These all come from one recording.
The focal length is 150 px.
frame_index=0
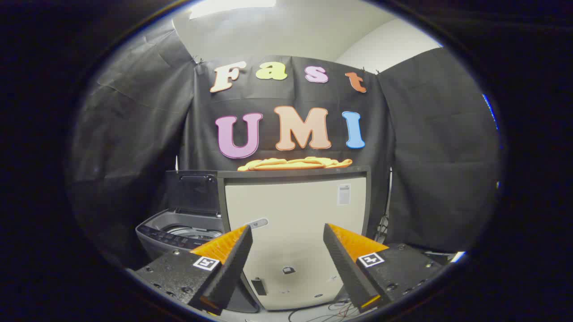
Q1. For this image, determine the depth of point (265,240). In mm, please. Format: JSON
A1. {"estimate_mm": 309}

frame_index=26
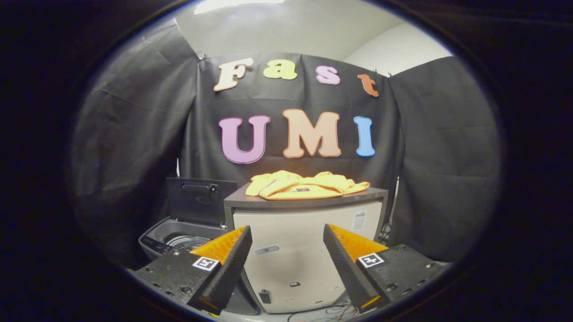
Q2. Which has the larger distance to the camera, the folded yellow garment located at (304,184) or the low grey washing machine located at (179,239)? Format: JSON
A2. {"estimate": "low grey washing machine"}

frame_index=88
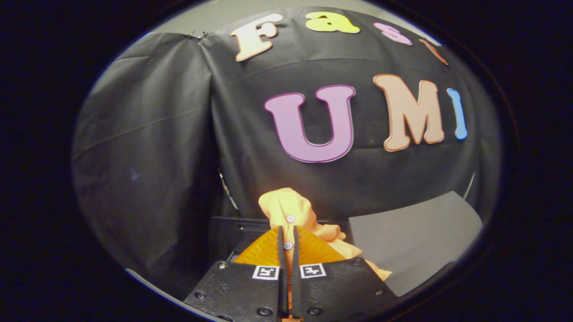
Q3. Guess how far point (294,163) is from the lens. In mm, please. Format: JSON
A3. {"estimate_mm": 566}

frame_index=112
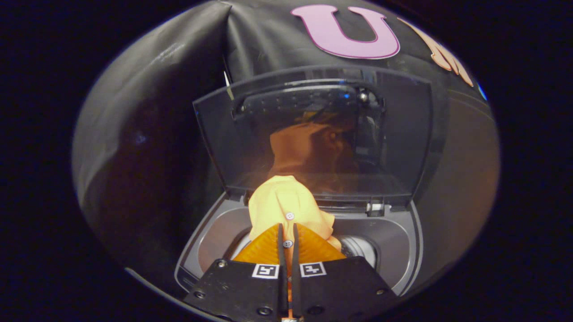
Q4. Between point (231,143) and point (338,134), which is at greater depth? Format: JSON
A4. {"estimate": "point (231,143)"}

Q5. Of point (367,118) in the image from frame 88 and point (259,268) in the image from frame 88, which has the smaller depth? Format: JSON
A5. {"estimate": "point (259,268) in the image from frame 88"}

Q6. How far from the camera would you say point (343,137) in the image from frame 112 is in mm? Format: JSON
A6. {"estimate_mm": 163}

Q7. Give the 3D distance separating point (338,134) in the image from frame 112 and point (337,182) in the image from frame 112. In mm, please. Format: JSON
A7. {"estimate_mm": 86}

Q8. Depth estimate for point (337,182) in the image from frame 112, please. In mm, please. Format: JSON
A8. {"estimate_mm": 211}

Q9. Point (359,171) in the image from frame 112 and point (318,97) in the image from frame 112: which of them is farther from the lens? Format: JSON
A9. {"estimate": "point (359,171) in the image from frame 112"}

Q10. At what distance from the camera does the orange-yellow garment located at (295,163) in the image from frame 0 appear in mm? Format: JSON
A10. {"estimate_mm": 334}

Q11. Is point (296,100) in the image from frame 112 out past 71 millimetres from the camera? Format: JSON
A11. {"estimate": true}

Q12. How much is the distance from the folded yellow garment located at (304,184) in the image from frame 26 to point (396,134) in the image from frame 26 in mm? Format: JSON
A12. {"estimate_mm": 993}

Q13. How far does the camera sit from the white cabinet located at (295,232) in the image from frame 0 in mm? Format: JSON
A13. {"estimate_mm": 324}

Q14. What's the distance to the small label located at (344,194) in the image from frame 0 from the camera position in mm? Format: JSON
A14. {"estimate_mm": 348}

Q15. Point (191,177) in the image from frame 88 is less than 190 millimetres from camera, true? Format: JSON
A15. {"estimate": false}

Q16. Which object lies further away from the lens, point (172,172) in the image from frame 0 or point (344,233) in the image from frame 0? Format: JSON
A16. {"estimate": "point (172,172) in the image from frame 0"}

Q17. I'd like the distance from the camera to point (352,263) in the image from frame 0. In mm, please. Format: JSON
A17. {"estimate_mm": 66}

